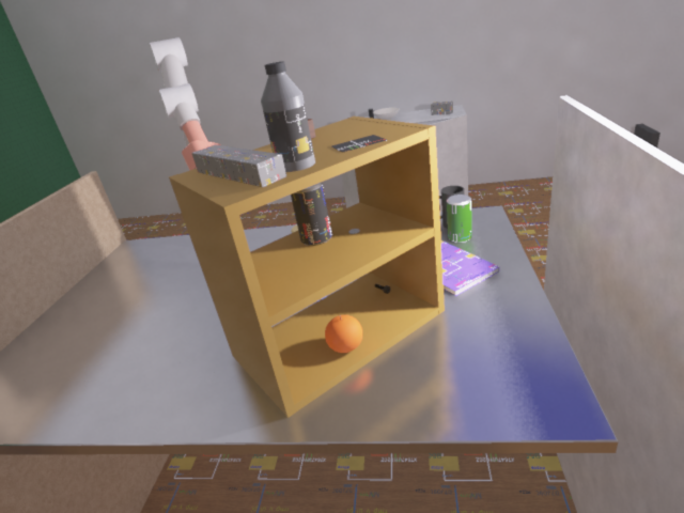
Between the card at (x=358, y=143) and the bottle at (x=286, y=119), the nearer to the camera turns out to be the bottle.
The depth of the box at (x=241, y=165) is 669 mm.
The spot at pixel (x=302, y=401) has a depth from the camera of 818 mm.
